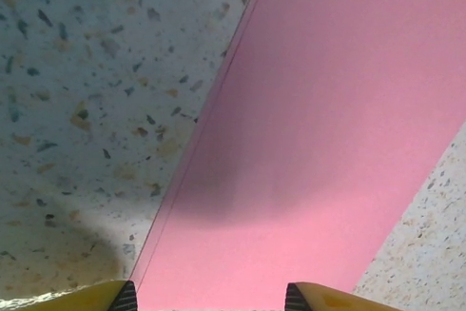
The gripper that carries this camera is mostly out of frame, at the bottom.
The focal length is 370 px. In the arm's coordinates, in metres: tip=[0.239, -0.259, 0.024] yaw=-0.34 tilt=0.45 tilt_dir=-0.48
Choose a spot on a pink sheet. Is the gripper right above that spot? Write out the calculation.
Pink sheet: pixel (371, 42)
Spot straight below the gripper: (188, 261)
Offset right in the image ≈ 0.051 m
Offset up in the image ≈ 0.055 m
Image right, in the arm's axes = (cos(yaw), sin(yaw)) = (cos(-0.34), sin(-0.34)) = (0.943, -0.333)
Image up, in the arm's axes = (-sin(yaw), cos(yaw)) = (0.333, 0.943)
Move = offset right × image right + offset up × image up = 0.051 × (0.943, -0.333) + 0.055 × (0.333, 0.943) = (0.066, 0.035) m
New position = tip + move = (0.239, -0.259) + (0.066, 0.035) = (0.305, -0.224) m
Length of the move = √(0.066² + 0.035²) = 0.075 m
Lined up (within 0.02 m)? 0.075 ≥ 0.02, so no
